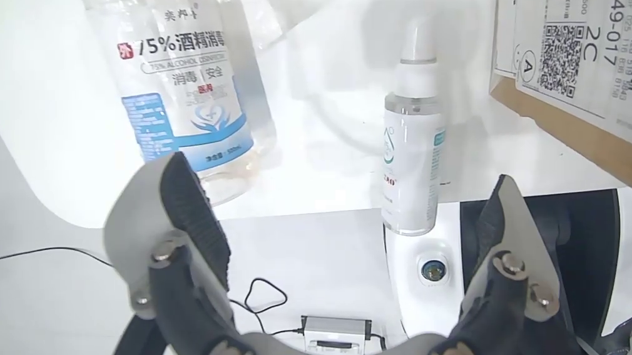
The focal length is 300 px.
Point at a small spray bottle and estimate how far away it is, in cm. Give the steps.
Pixel: (415, 122)
Edge pixels: (411, 235), (417, 19)
Span in the image = √((417 - 411)² + (235 - 19)²) = 216 px
Actual span ≈ 13.7 cm
Distance from the camera = focal length × actual span / span in the image = 300 × 13.7 / 216 = 19.0 cm
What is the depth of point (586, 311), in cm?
64.9
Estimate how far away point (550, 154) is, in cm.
21.5
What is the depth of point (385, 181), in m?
0.202
